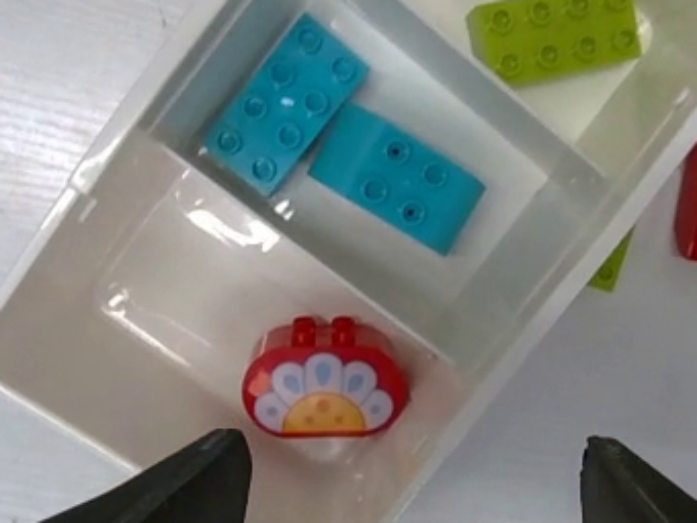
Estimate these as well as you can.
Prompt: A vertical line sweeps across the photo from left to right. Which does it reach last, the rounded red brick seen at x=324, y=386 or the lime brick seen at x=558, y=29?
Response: The lime brick.

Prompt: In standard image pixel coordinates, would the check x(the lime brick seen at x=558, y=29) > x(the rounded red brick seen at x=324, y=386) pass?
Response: Yes.

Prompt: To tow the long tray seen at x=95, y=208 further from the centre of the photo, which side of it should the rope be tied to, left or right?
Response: Left.

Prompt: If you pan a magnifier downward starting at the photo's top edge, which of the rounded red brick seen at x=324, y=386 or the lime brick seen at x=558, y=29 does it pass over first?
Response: The lime brick.

